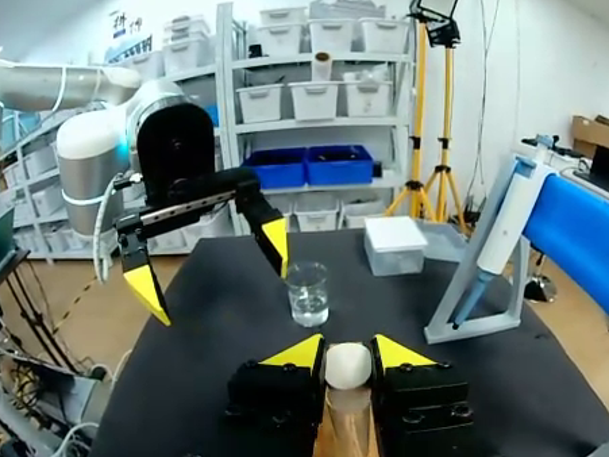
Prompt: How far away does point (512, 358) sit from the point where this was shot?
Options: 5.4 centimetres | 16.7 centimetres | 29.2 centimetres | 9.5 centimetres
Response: 29.2 centimetres

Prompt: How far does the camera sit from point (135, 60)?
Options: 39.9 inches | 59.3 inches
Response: 59.3 inches

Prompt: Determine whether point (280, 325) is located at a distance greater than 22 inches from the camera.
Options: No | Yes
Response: No

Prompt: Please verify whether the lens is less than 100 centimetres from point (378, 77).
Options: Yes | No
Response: No

